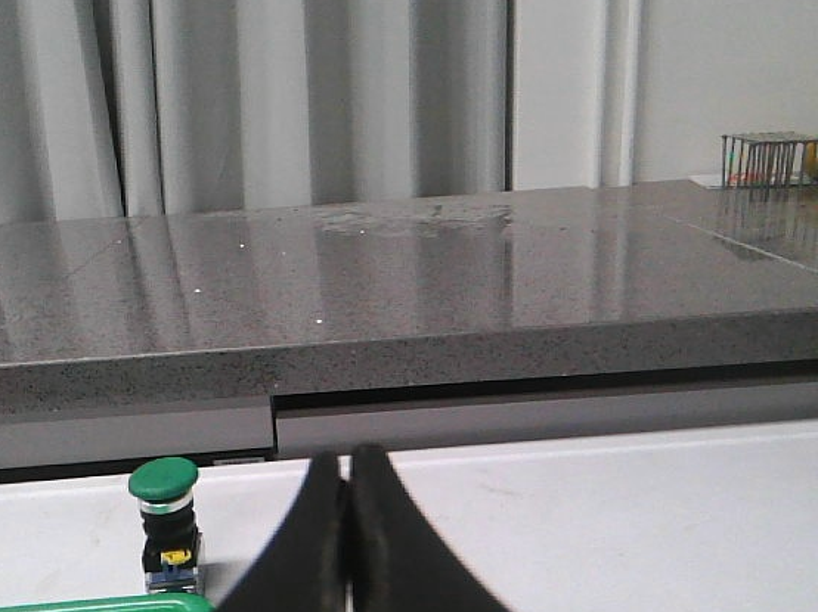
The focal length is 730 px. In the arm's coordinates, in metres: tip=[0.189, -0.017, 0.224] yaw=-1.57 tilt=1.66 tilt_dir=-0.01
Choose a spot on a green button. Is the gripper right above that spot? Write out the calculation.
Green button: pixel (163, 478)
Where the gripper would land: below the picture
Offset right in the picture ≈ -0.112 m
Offset up in the picture ≈ 0.258 m
Picture right, in the arm's axes = (cos(yaw), sin(yaw)) = (cos(-1.57), sin(-1.57)) = (0.001, -1.000)
Picture up, in the arm's axes = (-sin(yaw), cos(yaw)) = (1.000, 0.001)
Move = offset right * picture right + offset up * picture up = -0.112 * (0.001, -1.000) + 0.258 * (1.000, 0.001) = (0.258, 0.112) m
Target = tip + move = (0.189, -0.017) + (0.258, 0.112) = (0.447, 0.095) m
Distance to move = sqrt(0.258^2 + 0.112^2) = 0.281 m
Lined up (within 0.02 m)? 0.281 >= 0.02, so no
